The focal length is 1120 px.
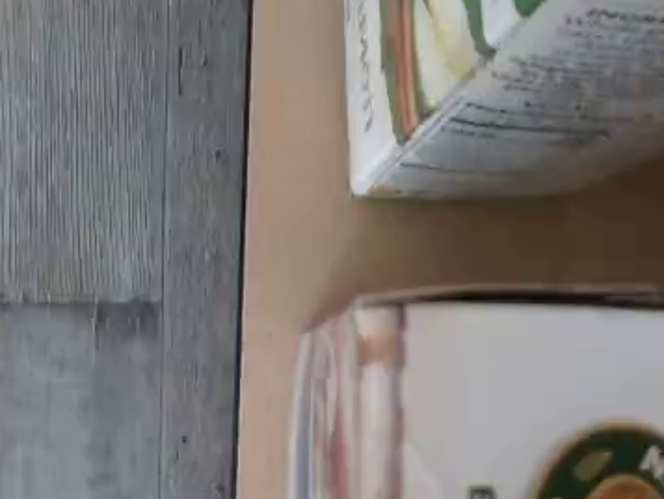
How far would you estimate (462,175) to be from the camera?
0.28 m

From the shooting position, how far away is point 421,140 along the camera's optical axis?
0.24 meters

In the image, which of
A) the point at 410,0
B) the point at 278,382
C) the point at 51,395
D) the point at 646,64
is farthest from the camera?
the point at 51,395

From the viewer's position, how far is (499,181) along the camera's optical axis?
0.29 meters

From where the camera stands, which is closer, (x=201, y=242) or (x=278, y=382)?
(x=278, y=382)

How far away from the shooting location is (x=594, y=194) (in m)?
0.33

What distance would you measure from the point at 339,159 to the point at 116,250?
0.11 m

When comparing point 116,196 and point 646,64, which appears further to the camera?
point 116,196

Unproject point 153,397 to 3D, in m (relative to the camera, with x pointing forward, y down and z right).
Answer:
(0.388, 0.051, -0.062)

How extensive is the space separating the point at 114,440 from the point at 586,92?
247 millimetres

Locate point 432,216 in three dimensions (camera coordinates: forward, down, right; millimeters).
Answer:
(322, -9, 29)

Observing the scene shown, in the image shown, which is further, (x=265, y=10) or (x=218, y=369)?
(x=218, y=369)

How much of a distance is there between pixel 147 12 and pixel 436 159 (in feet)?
0.62

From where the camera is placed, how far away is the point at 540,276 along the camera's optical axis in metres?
0.32

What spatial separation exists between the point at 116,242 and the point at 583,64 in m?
0.25

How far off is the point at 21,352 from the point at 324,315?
0.13 m

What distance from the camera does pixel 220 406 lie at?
39.0cm

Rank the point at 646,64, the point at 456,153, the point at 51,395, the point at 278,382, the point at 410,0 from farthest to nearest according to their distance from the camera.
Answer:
the point at 51,395
the point at 278,382
the point at 456,153
the point at 410,0
the point at 646,64

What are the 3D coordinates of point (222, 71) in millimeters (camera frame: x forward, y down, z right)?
(405, -64, -40)

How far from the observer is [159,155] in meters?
0.40

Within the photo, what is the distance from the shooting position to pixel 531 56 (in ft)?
0.56

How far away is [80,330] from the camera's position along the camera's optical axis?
389 millimetres

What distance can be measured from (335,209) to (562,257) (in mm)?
67
